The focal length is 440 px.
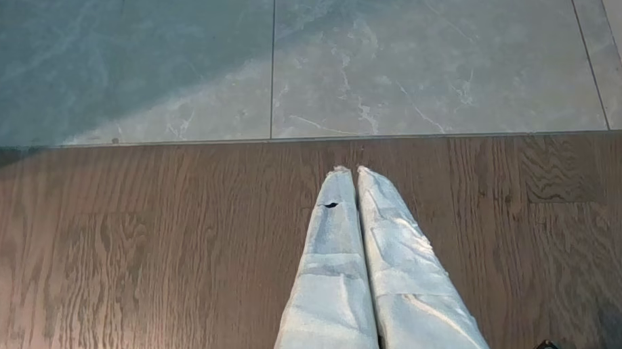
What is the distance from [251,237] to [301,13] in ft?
1.617

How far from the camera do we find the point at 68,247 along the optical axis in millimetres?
749

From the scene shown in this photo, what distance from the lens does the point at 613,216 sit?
73.3cm

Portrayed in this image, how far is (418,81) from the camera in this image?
86.1 cm

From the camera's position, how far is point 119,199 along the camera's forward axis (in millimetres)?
782

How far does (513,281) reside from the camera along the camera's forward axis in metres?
0.697

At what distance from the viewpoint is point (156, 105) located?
2.829 feet

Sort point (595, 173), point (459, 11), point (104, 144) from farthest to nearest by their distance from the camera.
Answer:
point (459, 11) → point (104, 144) → point (595, 173)

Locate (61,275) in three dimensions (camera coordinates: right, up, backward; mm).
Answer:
(-417, -170, -730)

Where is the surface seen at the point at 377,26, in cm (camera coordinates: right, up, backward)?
(13.5, 30.0, -92.3)

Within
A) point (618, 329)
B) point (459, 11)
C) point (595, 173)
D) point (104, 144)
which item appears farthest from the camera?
point (459, 11)

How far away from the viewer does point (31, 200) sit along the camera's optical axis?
0.787 m

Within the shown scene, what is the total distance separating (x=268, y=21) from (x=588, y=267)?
2.470 feet

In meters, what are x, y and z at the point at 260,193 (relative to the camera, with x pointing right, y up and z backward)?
(-0.088, -0.035, -0.776)

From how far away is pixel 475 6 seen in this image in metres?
0.935

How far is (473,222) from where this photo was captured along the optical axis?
0.739 metres

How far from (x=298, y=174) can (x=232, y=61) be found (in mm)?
285

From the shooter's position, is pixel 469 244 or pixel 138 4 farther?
pixel 138 4

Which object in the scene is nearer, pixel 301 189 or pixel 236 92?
pixel 301 189

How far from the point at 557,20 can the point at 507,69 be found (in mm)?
168

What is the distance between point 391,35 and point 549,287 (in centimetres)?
55.8

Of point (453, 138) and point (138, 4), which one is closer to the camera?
point (453, 138)

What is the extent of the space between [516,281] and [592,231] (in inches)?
6.35
